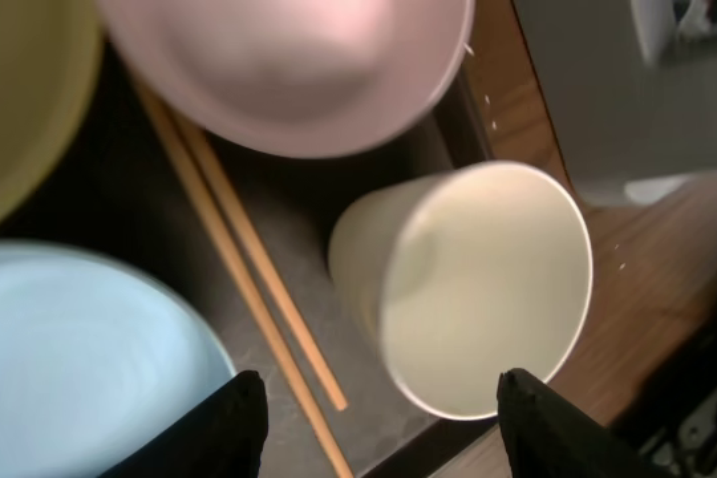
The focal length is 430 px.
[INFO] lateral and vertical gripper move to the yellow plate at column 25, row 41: left: 11.8 cm and up: 6.9 cm
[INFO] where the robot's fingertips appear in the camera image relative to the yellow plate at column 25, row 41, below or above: below
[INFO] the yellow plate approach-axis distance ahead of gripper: 8.6 cm
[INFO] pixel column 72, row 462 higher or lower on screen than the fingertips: lower
